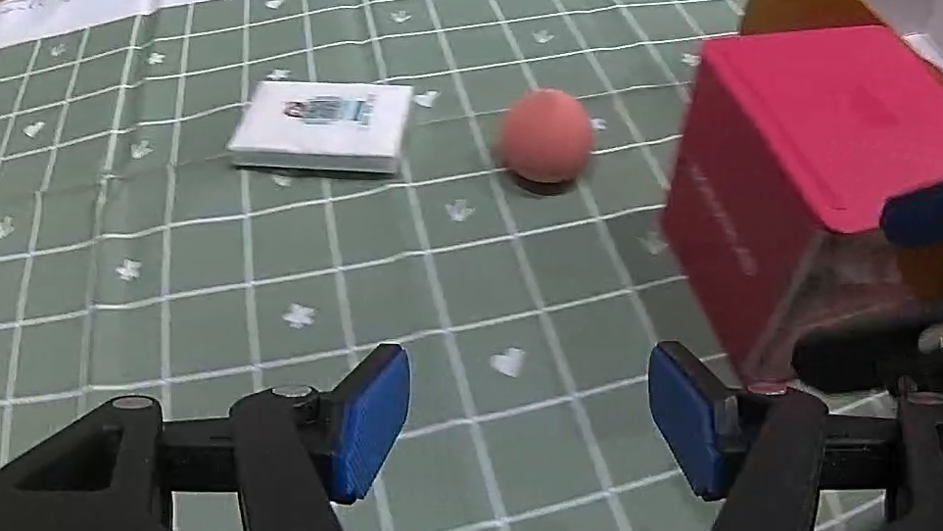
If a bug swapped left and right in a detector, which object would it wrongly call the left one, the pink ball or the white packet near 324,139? The pink ball
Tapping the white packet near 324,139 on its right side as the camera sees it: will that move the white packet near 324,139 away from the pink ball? Yes
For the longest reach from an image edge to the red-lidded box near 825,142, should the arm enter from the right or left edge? Left
